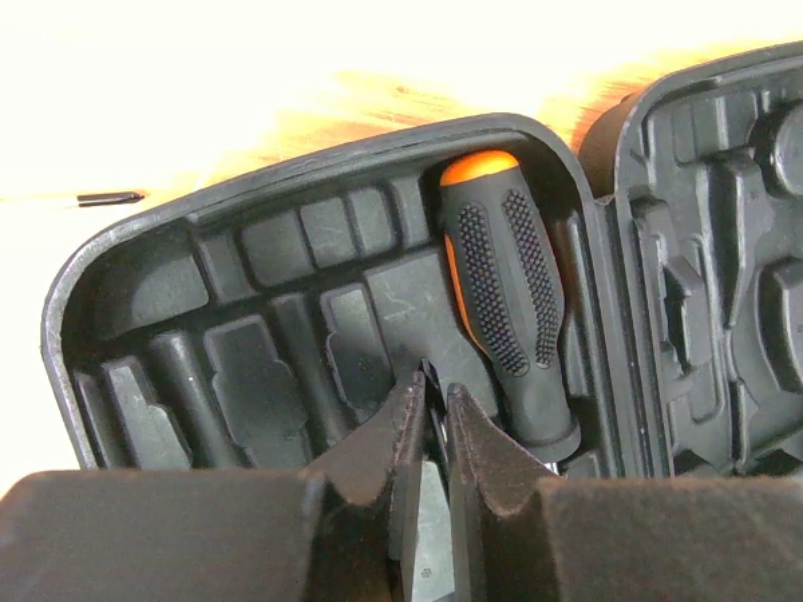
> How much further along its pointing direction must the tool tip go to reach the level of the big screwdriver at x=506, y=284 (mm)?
The big screwdriver at x=506, y=284 is 17 mm ahead.
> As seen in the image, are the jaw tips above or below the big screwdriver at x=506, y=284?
The jaw tips appear below the big screwdriver at x=506, y=284 in the image.
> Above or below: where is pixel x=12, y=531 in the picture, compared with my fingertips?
In the picture, pixel x=12, y=531 is below the fingertips.
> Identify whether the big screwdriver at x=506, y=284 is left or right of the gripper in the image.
Right for the big screwdriver at x=506, y=284.
